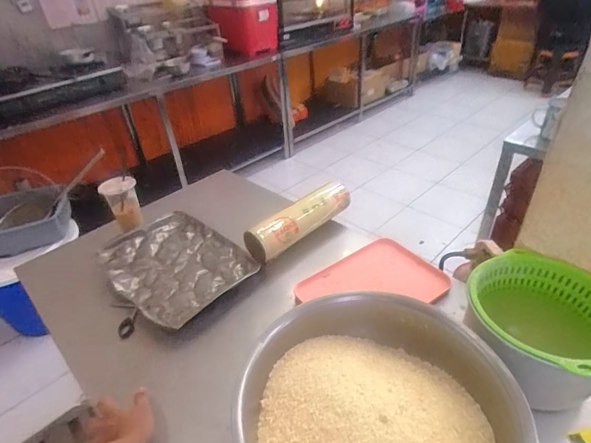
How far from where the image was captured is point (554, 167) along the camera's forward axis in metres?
0.607

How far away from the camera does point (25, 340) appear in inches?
75.86

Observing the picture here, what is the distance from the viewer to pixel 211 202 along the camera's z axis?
1.402 metres

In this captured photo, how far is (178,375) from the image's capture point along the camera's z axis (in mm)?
706

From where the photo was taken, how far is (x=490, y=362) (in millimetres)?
550

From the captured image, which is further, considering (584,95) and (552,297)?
(552,297)

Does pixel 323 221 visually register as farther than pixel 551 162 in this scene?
Yes

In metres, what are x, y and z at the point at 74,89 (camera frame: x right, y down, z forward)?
(-1.400, -0.836, 2.353)

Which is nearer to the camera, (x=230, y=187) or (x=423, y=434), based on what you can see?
(x=423, y=434)

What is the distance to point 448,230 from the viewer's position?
230.1cm

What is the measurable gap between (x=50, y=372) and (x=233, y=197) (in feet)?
4.497

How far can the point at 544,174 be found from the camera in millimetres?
624

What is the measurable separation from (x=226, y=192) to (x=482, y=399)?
3.526 ft

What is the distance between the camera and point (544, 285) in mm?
691

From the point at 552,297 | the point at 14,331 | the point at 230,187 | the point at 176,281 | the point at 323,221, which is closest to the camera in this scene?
the point at 552,297

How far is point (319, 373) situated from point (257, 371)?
9.8cm

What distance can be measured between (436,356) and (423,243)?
1.793 m

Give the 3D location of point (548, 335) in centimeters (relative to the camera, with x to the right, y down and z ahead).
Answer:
(47.9, 21.5, 70.2)

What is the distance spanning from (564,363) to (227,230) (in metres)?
1.135

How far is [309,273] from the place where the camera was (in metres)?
0.914

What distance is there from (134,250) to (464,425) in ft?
2.800

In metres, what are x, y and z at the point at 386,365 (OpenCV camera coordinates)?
(0.149, 0.236, 0.609)

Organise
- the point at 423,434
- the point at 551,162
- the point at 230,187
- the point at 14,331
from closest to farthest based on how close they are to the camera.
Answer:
1. the point at 423,434
2. the point at 551,162
3. the point at 230,187
4. the point at 14,331
